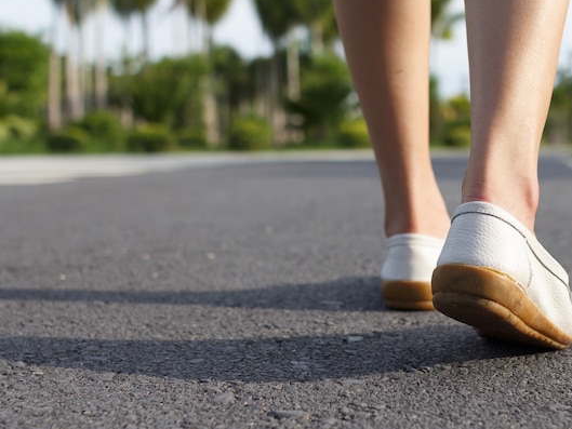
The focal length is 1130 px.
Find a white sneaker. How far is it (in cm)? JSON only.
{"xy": [503, 280], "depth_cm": 96.3}
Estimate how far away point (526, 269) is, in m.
0.997
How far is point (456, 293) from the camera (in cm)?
96.3
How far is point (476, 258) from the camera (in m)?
0.971
